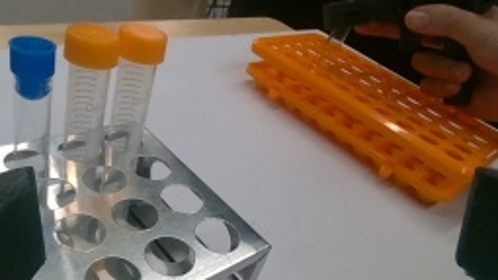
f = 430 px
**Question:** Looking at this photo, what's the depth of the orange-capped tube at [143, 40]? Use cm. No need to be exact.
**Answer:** Roughly 17 cm.

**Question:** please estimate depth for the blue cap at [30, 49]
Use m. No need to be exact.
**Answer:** Roughly 0.15 m.

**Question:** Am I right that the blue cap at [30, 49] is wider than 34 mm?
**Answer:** Nope.

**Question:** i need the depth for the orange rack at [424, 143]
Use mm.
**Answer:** Roughly 343 mm.

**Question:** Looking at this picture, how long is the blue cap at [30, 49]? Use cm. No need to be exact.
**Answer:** Roughly 2 cm.

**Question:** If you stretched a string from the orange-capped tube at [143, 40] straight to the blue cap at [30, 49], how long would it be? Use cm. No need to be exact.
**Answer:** Roughly 4 cm.

